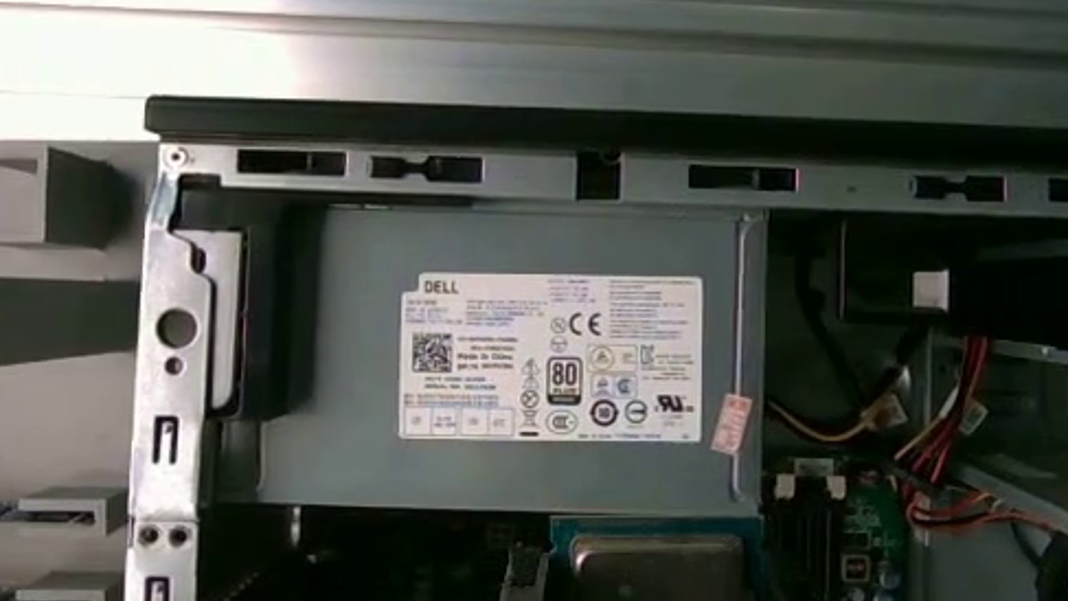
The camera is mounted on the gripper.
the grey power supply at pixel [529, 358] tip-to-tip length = 0.114 metres.
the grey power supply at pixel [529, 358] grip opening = 0.077 metres.
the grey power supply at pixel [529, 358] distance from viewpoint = 0.223 metres.
